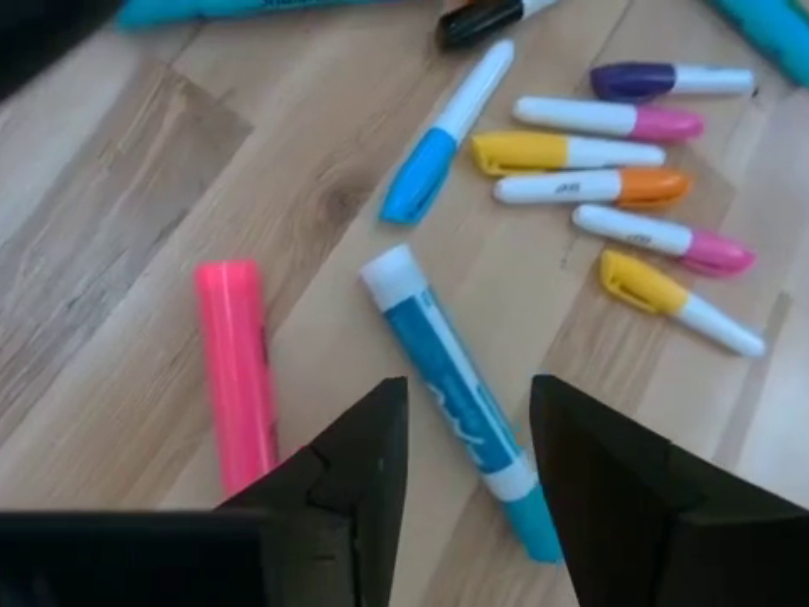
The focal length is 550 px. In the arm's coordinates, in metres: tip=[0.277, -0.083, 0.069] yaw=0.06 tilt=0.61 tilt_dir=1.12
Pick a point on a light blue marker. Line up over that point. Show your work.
Light blue marker: at (455, 405)
Where the gripper would land: (379, 404)
Error right in the image ≈ 0.023 m
Error up in the image ≈ 0.000 m
Image right, in the arm's axes = (cos(yaw), sin(yaw)) = (cos(0.06), sin(0.06)) = (0.998, 0.060)
Image up, in the arm's axes = (-sin(yaw), cos(yaw)) = (-0.060, 0.998)
Move = error right · image right + error up · image up = 0.023 · (0.998, 0.060) + 0.000 · (-0.060, 0.998) = (0.023, 0.001) m
Target = tip + move = (0.277, -0.083) + (0.023, 0.001) = (0.300, -0.082) m
Length of the move = √(0.023² + 0.001²) = 0.023 m
Lined up to begin with (within 0.02 m)? 0.023 ≥ 0.02, so no
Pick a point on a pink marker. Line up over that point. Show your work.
Pink marker: at (233, 361)
Where the gripper would land: (379, 404)
Error right in the image ≈ -0.047 m
Error up in the image ≈ 0.013 m
Image right, in the arm's axes = (cos(yaw), sin(yaw)) = (cos(0.06), sin(0.06)) = (0.998, 0.060)
Image up, in the arm's axes = (-sin(yaw), cos(yaw)) = (-0.060, 0.998)
Move = error right · image right + error up · image up = -0.047 · (0.998, 0.060) + 0.013 · (-0.060, 0.998) = (-0.048, 0.010) m
Target = tip + move = (0.277, -0.083) + (-0.048, 0.010) = (0.229, -0.073) m
Length of the move = √((-0.048)² + 0.010²) = 0.049 m
Lined up to begin with (within 0.02 m)? 0.049 ≥ 0.02, so no
